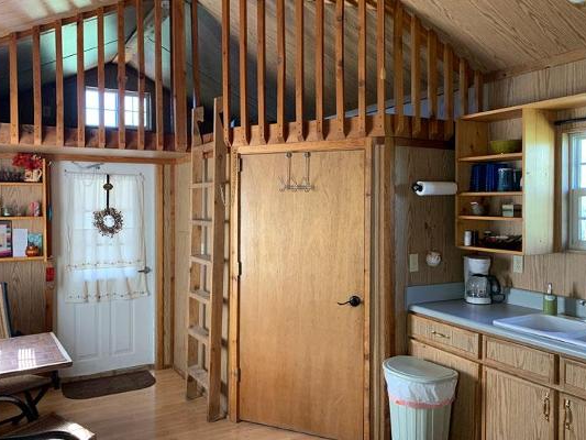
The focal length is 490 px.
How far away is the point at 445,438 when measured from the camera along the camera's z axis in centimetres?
287

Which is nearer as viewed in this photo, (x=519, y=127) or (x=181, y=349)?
(x=519, y=127)

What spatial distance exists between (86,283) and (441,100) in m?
3.42

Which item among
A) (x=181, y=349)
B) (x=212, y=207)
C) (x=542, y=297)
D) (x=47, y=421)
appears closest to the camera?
(x=47, y=421)

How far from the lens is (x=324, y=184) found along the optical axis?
3.30 meters

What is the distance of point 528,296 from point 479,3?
1799 mm

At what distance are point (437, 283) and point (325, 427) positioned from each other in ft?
4.03

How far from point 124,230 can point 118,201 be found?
0.89 ft

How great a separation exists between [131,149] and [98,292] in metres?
1.44

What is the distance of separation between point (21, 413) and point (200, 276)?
5.46ft

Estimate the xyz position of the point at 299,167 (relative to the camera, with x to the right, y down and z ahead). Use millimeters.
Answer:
(44, -358, 3375)

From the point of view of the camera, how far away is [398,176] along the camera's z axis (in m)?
3.15

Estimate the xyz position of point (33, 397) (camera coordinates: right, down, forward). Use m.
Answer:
(-2.12, 1.45, 3.96)

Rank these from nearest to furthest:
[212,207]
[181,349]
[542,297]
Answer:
[542,297], [212,207], [181,349]

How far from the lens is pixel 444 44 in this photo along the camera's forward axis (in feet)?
11.0

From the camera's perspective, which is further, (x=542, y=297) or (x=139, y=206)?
(x=139, y=206)

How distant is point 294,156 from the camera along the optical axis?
339 cm

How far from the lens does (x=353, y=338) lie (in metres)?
3.21

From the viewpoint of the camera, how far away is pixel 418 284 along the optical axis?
10.7ft

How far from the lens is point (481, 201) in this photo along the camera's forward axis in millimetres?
3344

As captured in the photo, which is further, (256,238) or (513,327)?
(256,238)

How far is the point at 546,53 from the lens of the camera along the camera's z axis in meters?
2.99

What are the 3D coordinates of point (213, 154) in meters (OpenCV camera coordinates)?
(-0.59, -0.49, 3.64)
